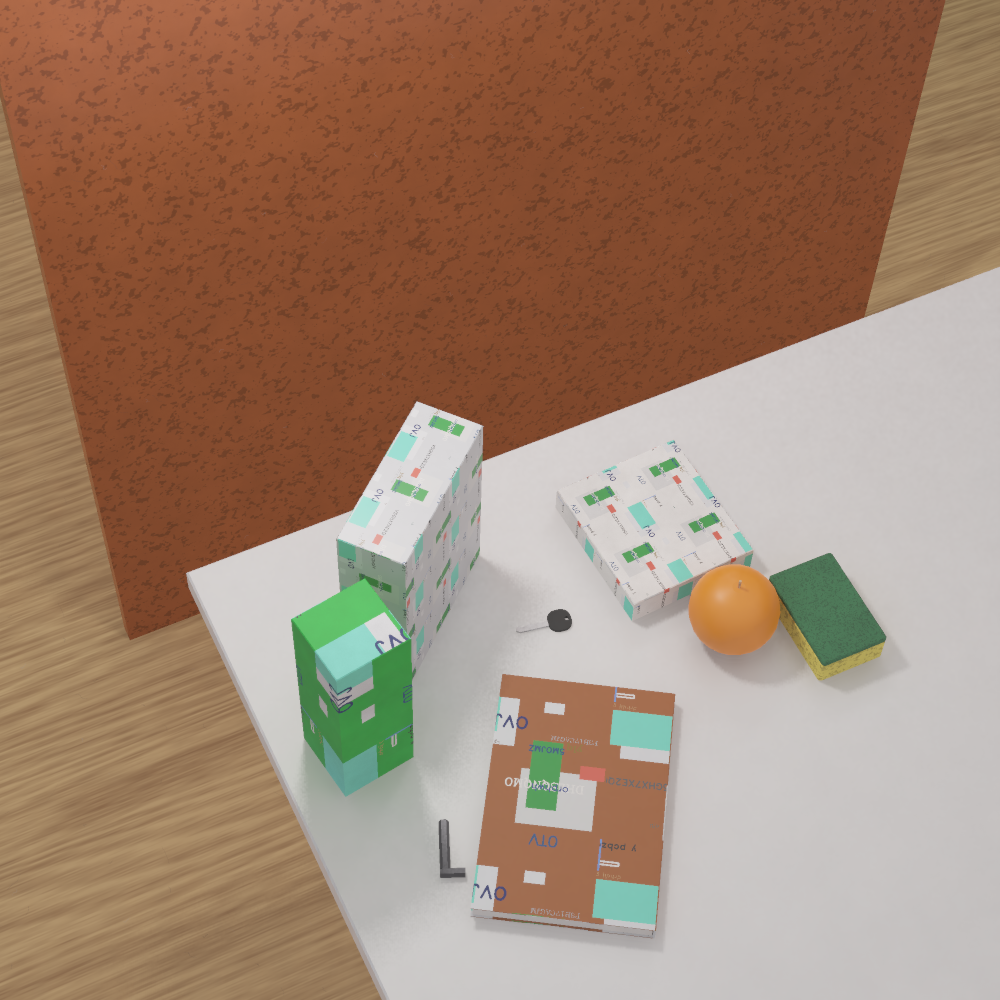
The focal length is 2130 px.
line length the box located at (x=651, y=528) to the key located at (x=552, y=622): 0.4 feet
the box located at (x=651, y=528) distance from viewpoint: 6.5 feet
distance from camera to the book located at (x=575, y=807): 6.0 feet
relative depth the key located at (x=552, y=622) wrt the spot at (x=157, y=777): -2.0 feet
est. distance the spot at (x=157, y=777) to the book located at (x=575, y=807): 2.8 feet
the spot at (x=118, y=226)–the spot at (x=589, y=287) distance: 2.1 feet
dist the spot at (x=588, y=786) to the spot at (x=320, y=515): 2.9 feet
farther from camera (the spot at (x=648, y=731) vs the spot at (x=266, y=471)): the spot at (x=266, y=471)
